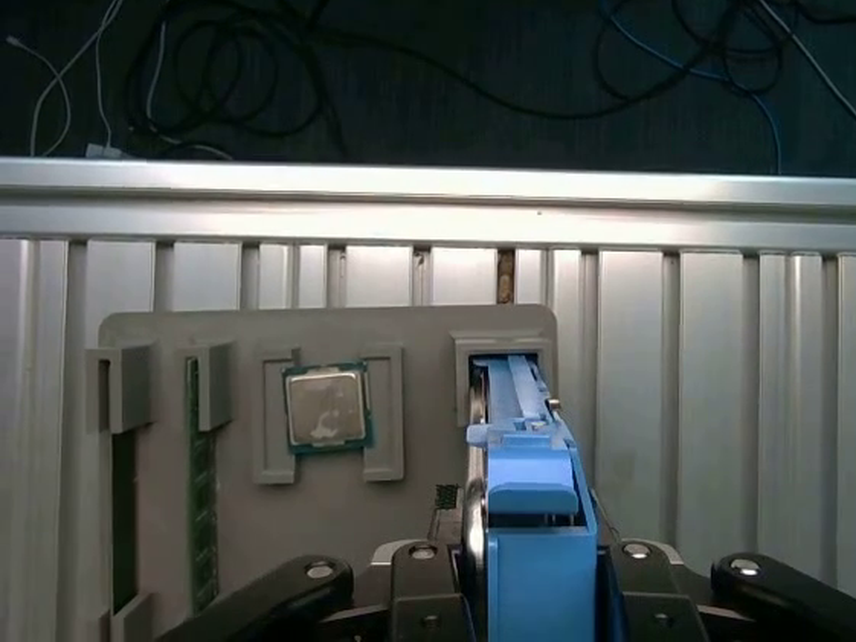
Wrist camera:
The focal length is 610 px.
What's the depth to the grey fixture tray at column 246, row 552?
26.7 cm
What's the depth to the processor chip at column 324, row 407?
26.0 cm
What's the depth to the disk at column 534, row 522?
11.5 cm
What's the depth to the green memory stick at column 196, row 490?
25.2 cm
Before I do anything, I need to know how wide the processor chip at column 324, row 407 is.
3.6 cm
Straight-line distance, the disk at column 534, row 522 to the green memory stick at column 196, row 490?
19.4 cm
